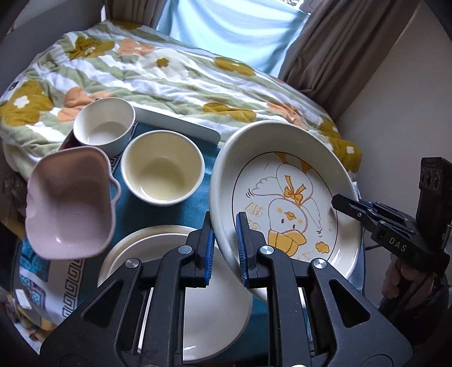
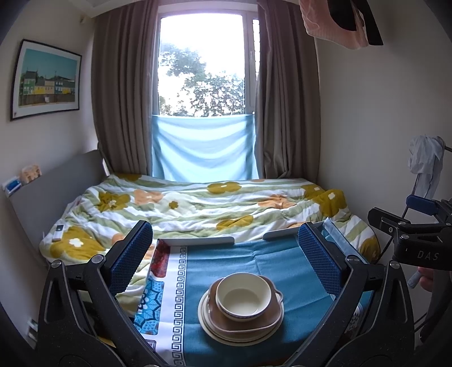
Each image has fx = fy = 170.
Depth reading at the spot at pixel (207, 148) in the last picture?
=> approx. 68.9 inches
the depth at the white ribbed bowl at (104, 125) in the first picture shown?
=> approx. 11.6 inches
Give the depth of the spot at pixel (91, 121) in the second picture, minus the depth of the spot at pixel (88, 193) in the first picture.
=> 45.8 inches
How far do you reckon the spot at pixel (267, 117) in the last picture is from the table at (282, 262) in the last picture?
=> approx. 55.4 inches
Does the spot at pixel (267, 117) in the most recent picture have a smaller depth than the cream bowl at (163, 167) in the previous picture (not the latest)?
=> no
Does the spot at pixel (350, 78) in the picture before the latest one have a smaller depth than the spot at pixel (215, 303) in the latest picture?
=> no
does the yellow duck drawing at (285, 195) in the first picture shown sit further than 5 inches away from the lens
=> yes
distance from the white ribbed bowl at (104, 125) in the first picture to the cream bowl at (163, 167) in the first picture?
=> approx. 6.8 inches
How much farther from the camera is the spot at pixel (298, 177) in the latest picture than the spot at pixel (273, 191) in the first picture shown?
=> 63.6 inches
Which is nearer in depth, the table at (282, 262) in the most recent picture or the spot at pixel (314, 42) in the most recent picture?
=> the table at (282, 262) in the most recent picture
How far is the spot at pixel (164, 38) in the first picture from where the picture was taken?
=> approx. 39.1 inches
